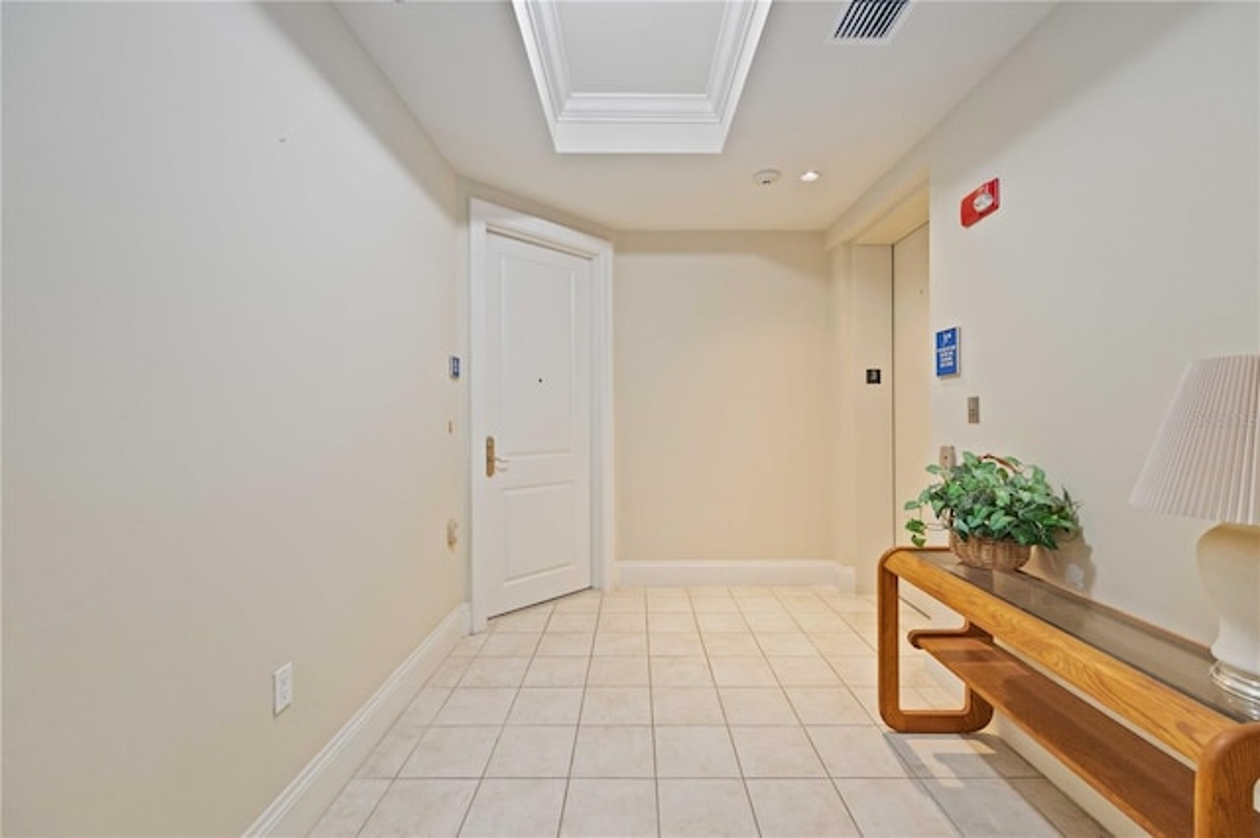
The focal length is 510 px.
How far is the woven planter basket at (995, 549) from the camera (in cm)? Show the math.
Opposite edges: (949, 547), (1029, 560)
Real span ~ 25.3 cm
Span in the image = sqrt((1029 - 949)**2 + (560 - 547)**2) = 81 px
Distance from the camera = focal length * real span / span in the image = 510 * 25.3 / 81 = 159.3 cm
